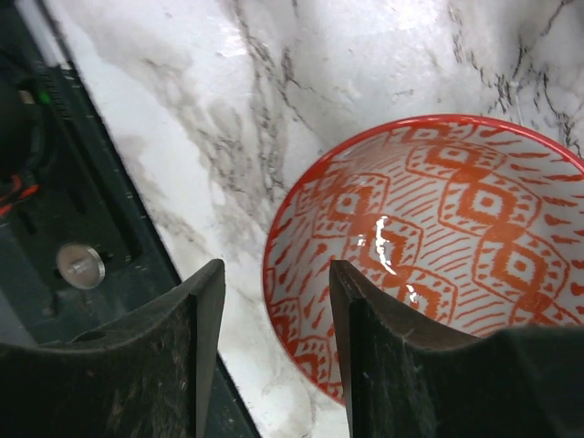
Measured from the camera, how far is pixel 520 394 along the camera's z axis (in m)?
0.033

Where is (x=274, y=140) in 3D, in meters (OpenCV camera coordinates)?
(-0.009, -0.039, 0.173)

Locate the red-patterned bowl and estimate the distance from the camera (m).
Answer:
(456,210), 0.153 m

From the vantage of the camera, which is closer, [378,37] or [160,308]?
[160,308]

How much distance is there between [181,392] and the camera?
85 millimetres

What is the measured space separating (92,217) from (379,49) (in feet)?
0.567

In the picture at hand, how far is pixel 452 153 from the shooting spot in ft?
0.430

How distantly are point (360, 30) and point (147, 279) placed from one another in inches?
6.87

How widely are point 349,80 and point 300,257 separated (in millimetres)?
80

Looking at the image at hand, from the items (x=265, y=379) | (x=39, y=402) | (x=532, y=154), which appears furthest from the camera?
(x=265, y=379)

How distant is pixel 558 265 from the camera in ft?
0.422

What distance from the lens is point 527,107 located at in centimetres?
14.7

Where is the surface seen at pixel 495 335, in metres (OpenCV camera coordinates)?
(0.021, 0.012, 0.037)

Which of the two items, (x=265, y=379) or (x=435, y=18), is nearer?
(x=435, y=18)

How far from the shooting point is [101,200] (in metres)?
0.196

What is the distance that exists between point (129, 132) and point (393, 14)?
139 millimetres

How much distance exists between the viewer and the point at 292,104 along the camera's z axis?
0.544 feet

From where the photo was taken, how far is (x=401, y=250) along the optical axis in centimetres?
16.7
